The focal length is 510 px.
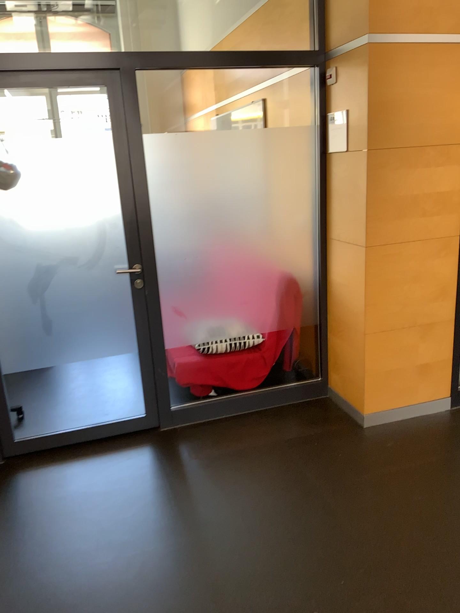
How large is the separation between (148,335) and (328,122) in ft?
5.23

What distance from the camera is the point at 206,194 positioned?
9.56 ft

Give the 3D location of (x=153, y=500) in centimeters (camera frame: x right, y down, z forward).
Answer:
(-37, 97, 247)

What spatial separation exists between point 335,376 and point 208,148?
1622 millimetres

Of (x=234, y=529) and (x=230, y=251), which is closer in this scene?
(x=234, y=529)

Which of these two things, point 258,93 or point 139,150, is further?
point 258,93

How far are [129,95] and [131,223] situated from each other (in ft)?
2.16

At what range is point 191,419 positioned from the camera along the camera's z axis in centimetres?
316

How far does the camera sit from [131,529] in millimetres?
2277

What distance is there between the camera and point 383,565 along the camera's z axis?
6.54 ft

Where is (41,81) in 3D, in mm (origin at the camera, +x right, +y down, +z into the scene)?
(-944, -1096, 2553)

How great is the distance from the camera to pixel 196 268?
301 cm

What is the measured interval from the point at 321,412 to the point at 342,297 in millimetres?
765

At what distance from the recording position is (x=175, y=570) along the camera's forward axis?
2.04 m

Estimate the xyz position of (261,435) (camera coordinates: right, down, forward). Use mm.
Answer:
(190, 803, 3002)

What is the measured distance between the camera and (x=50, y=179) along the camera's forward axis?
2678 mm

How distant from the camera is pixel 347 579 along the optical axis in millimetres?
1939

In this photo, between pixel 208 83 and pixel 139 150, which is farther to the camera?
pixel 208 83

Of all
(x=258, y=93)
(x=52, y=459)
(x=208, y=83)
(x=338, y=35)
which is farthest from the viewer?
(x=208, y=83)

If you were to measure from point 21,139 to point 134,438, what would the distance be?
1.77 meters

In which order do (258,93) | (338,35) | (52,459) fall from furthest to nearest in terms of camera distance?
(258,93), (52,459), (338,35)

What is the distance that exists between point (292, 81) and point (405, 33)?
0.86 meters

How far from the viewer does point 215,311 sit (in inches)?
122
